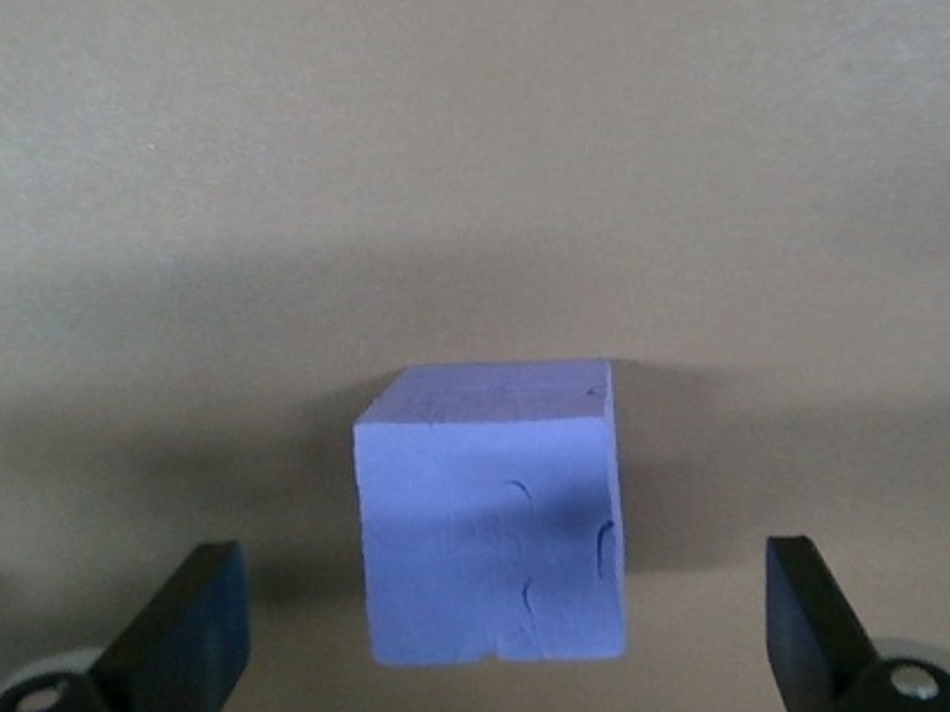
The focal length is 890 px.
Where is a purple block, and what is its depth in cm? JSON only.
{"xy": [486, 463], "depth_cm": 20.1}
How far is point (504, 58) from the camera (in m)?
0.253
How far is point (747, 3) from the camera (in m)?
0.247
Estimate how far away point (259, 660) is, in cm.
27.1
